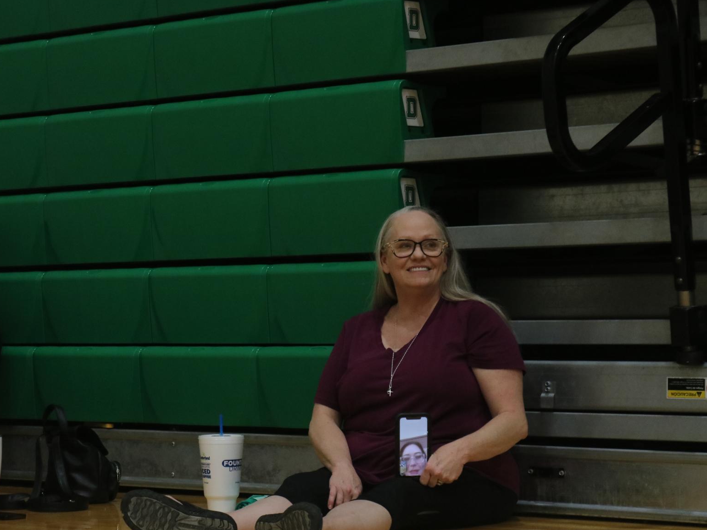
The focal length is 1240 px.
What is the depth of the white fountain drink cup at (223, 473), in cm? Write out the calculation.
Edges: (220, 434), (220, 512)
True size ≈ 25.1 cm
Size in pixels = 512 - 434 = 78 px
Depth = focal length · true size / size in pixels = 1240 · 25.1 / 78 = 399.0 cm
